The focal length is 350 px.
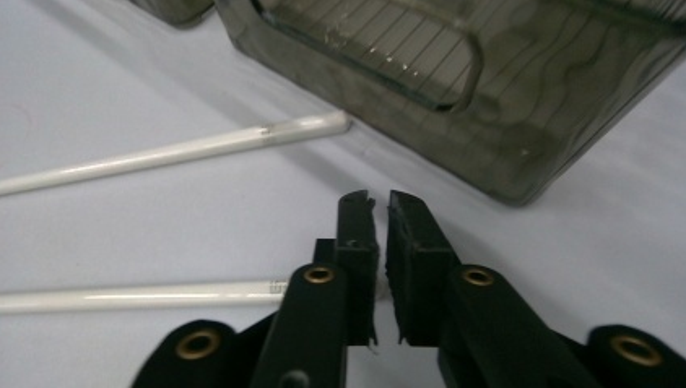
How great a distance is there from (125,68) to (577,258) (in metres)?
0.205

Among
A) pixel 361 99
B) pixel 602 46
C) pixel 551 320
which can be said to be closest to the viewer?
pixel 602 46

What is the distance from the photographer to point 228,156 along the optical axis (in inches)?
5.58

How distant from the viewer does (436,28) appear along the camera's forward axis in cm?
16.3

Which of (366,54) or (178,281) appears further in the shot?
(366,54)

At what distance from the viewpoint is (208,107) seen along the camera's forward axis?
0.153 metres

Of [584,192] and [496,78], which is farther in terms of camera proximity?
[584,192]

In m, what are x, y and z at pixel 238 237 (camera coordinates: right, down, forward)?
(-0.037, 0.016, 0.126)

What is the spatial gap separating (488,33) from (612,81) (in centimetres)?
2.7

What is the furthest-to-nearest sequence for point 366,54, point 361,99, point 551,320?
point 366,54 → point 361,99 → point 551,320

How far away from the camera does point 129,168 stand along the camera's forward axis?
14.1cm

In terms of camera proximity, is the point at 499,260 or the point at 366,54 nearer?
the point at 499,260

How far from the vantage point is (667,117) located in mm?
136

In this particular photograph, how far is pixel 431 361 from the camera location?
0.106 metres

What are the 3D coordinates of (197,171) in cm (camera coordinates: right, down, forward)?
(-5.8, -0.9, 14.0)

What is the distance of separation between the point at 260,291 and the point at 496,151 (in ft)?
0.283

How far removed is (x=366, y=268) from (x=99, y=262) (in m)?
0.108

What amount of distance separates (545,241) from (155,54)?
0.187 meters

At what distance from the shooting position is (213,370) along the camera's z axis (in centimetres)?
4.9

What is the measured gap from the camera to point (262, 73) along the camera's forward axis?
15.9 centimetres

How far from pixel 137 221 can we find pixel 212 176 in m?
0.032

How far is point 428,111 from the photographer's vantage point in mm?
110

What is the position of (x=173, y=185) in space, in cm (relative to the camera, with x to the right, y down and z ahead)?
(-6.6, -0.3, 13.8)
